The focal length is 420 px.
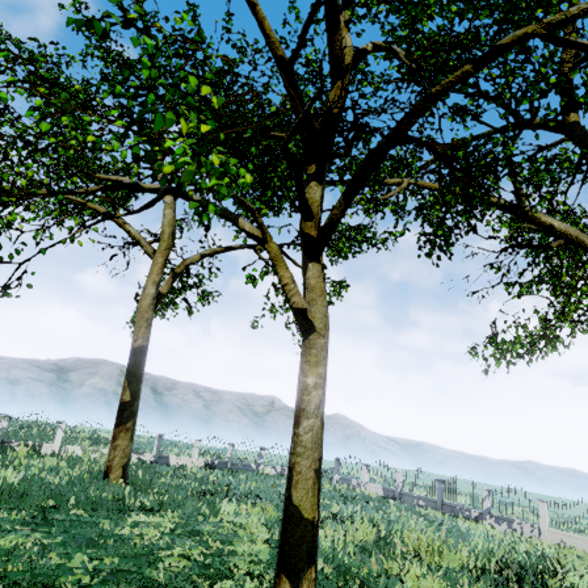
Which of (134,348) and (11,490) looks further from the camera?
(134,348)

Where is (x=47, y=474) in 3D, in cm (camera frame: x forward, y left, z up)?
(1820, 1076, -780)

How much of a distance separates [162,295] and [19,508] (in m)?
11.4

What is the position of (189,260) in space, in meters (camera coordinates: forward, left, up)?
(24.24, 6.17, 2.01)

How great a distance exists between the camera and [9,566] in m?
9.34

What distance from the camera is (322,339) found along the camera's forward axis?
30.8 feet

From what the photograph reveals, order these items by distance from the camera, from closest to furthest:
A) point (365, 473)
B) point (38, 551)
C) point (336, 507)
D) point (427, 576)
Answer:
1. point (38, 551)
2. point (427, 576)
3. point (336, 507)
4. point (365, 473)

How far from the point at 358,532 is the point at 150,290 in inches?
588

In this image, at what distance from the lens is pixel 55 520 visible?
13569mm

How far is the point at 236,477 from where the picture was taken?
2832cm

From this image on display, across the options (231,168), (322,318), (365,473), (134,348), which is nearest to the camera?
(231,168)

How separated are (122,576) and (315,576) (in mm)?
5064

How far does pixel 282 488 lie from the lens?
26.7 meters

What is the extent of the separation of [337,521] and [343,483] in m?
17.1

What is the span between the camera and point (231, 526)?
1653cm

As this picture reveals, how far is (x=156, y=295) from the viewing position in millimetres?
22640

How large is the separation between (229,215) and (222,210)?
243 mm

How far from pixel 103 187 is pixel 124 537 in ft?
34.7

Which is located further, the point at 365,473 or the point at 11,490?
the point at 365,473

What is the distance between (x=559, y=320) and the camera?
16981 mm

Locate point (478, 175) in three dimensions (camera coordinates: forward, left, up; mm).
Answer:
(11686, -5053, 3313)

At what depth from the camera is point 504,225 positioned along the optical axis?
2320 cm

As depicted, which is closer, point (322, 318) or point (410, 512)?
point (322, 318)
